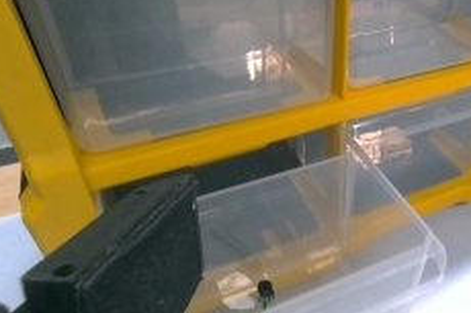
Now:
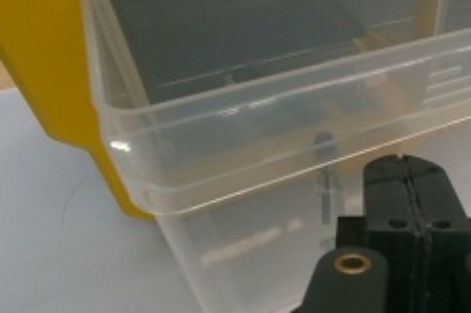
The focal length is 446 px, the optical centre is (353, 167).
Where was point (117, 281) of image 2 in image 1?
out of view
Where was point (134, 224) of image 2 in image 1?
out of view
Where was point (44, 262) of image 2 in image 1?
out of view
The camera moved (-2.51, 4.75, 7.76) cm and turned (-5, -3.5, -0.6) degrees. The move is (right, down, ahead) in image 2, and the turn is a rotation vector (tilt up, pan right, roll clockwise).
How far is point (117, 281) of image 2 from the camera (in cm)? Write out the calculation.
In image 1: out of view, so can't triangulate
Estimated depth ≈ 16.6 cm
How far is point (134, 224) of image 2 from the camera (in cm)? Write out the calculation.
In image 1: out of view, so can't triangulate
Estimated depth ≈ 18.5 cm
